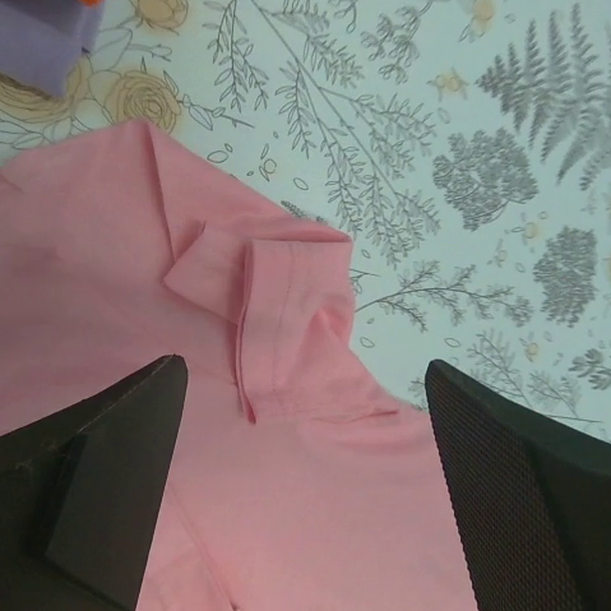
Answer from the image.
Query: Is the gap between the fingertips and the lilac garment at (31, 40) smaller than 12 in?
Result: Yes.
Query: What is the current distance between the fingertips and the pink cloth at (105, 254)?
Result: 9.9 cm.
